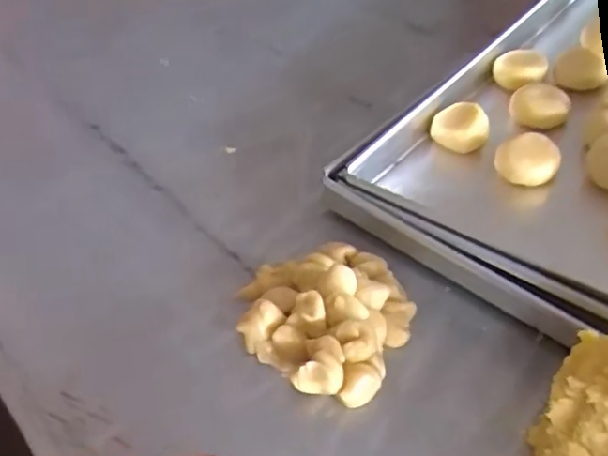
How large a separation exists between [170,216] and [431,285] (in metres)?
0.180

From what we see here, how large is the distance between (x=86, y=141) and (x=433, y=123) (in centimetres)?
26.8

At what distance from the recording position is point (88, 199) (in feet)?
1.479

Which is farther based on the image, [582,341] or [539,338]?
[539,338]

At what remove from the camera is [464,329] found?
1.207ft

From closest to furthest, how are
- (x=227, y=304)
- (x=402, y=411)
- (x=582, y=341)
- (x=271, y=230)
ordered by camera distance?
(x=582, y=341) → (x=402, y=411) → (x=227, y=304) → (x=271, y=230)

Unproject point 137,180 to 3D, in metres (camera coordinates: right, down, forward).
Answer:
(-0.120, -0.034, 0.454)

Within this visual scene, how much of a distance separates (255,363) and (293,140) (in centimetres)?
20.5

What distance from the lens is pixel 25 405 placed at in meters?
0.336

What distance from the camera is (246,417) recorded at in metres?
0.328

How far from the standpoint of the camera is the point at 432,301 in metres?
0.383

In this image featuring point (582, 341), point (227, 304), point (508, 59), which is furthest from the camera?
point (508, 59)

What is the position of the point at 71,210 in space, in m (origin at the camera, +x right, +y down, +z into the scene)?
(-0.164, -0.012, 0.446)

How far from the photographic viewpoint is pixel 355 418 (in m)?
0.329

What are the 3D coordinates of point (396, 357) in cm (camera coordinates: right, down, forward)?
(5.2, 7.3, 35.5)

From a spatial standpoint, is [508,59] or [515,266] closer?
[515,266]

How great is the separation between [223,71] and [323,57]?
0.090m

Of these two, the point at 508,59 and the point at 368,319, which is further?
the point at 508,59

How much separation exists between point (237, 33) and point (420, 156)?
9.44 inches

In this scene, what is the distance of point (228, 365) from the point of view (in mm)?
349

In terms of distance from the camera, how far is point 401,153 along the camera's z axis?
44.9 centimetres

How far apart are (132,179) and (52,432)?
0.190 m

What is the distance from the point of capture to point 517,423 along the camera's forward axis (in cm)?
32.5
